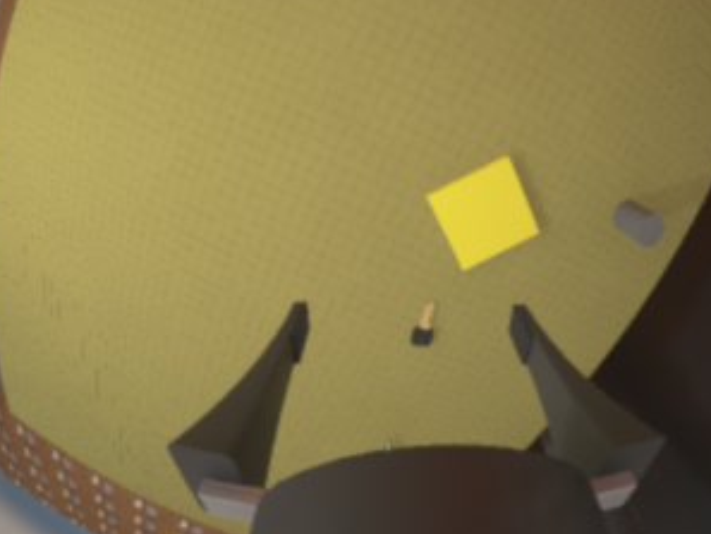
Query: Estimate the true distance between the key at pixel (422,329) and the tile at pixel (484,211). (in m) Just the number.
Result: 0.120
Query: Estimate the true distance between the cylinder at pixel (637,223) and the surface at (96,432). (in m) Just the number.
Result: 0.709
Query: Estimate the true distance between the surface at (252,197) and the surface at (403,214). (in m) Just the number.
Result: 0.122
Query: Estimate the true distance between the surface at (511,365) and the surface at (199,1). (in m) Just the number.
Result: 0.431
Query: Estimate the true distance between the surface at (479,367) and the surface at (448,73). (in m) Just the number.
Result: 0.274
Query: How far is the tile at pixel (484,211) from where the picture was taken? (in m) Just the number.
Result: 0.304
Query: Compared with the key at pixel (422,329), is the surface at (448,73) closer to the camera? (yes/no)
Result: Yes
